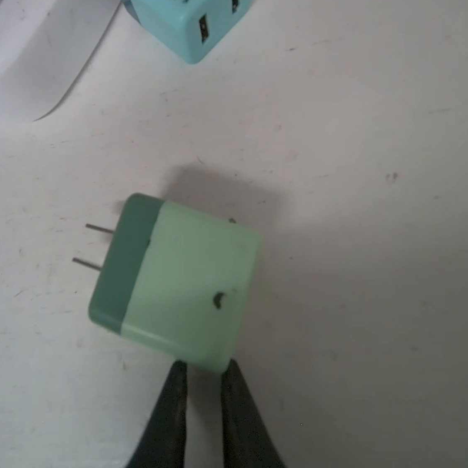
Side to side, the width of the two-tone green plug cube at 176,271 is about 1.7 inches.
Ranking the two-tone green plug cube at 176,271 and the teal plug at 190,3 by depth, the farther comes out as the teal plug.
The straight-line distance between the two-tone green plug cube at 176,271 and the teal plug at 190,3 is 3.5 inches.
